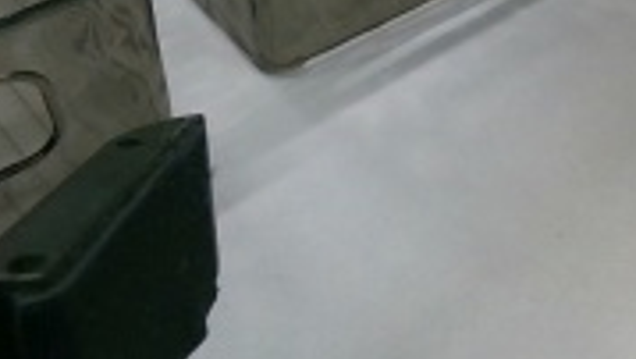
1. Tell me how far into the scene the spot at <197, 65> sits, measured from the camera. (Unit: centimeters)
Around 27.7 cm.
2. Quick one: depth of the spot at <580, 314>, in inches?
I'd estimate 8.4 in.
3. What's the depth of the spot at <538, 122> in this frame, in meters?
It's roughly 0.258 m from the lens.
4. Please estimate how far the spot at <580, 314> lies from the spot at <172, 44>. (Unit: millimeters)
I get 168 mm.
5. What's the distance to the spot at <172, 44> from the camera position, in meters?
That's 0.283 m.
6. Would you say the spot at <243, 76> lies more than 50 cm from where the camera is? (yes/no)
No.
